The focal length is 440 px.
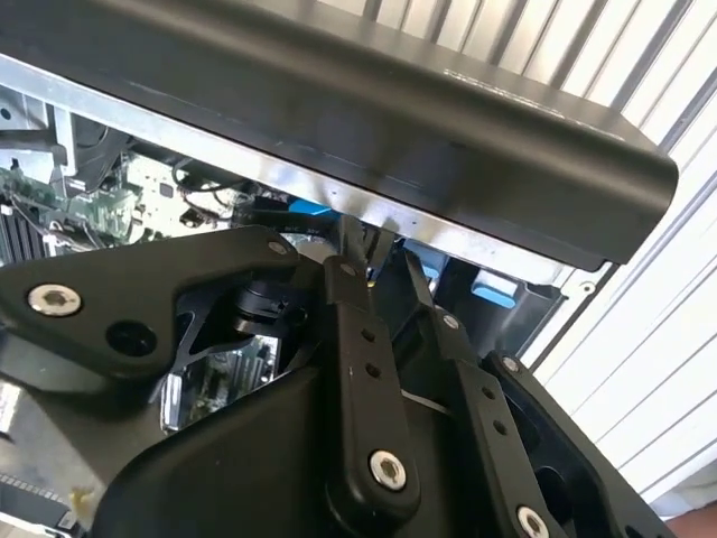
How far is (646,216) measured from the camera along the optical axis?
133mm

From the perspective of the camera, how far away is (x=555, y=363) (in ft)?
1.28

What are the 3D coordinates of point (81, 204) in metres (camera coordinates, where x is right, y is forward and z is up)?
(-0.233, 0.371, 0.054)

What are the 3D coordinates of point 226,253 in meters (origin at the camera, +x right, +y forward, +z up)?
(-0.029, 0.097, 0.003)

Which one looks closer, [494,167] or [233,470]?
[233,470]

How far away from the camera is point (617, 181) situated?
0.434 ft

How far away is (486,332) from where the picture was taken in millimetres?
196

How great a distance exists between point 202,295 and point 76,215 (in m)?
0.36

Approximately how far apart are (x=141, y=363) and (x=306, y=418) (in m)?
0.03

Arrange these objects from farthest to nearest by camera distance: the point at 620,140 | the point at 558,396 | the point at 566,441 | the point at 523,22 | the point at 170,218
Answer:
the point at 558,396, the point at 170,218, the point at 523,22, the point at 620,140, the point at 566,441

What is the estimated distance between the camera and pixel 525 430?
10.1cm

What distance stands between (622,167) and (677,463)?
0.43 metres

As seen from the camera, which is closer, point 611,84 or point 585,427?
point 611,84

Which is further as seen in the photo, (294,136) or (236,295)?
(294,136)

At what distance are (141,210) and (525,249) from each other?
318 mm

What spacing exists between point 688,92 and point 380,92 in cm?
23.3

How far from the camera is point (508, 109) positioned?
133mm

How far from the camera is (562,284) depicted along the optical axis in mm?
150

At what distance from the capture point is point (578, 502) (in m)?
0.08

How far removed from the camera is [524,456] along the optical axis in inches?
3.06

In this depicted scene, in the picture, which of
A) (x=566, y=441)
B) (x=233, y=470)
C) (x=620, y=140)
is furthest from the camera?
(x=620, y=140)

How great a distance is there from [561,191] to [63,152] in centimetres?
18.2

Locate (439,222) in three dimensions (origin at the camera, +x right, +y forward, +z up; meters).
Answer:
(0.027, 0.147, 0.015)
